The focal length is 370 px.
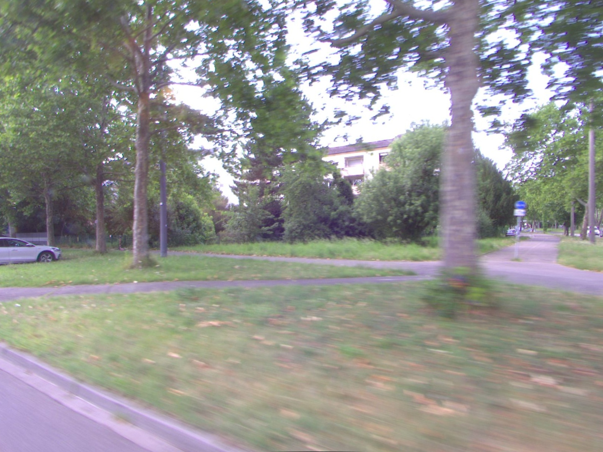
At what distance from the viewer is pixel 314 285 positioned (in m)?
9.26

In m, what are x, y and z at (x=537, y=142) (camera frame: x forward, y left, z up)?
(9.82, -6.38, 2.16)

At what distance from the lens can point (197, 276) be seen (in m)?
11.2

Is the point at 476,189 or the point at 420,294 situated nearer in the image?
the point at 476,189

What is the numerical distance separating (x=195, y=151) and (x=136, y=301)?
11374mm

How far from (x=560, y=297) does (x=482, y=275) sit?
12.8ft

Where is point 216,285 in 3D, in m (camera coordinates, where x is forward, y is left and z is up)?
(9.93, 2.25, -1.52)

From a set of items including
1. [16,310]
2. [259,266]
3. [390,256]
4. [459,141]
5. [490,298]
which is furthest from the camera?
[390,256]

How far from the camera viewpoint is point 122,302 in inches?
290

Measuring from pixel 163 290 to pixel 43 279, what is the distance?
4869 millimetres

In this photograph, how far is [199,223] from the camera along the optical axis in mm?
34606

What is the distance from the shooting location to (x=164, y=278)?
11100 mm

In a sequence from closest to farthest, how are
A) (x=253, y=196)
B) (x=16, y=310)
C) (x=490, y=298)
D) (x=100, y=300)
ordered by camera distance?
1. (x=490, y=298)
2. (x=16, y=310)
3. (x=100, y=300)
4. (x=253, y=196)

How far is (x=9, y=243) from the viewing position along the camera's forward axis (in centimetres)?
1899

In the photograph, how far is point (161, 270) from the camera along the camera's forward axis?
12716mm

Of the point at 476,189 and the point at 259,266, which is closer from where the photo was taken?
the point at 476,189

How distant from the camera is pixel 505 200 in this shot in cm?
4405

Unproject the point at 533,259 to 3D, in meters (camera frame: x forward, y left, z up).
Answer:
(18.80, -12.08, -1.69)

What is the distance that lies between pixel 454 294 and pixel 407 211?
1953cm

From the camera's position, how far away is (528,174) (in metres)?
41.1

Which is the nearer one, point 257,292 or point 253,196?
point 257,292

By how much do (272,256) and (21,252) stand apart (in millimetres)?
12683

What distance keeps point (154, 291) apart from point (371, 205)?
1784 centimetres
